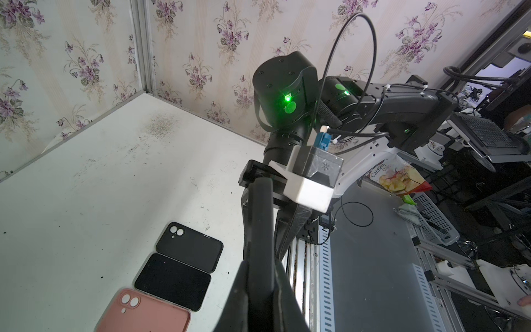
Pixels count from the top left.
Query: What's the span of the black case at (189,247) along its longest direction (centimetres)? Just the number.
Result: 15.3
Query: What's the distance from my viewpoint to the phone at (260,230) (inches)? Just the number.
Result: 3.2
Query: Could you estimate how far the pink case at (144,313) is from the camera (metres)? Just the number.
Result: 0.367
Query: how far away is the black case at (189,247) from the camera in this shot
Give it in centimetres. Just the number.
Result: 46.4
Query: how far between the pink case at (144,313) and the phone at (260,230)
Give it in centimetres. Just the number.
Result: 44.3
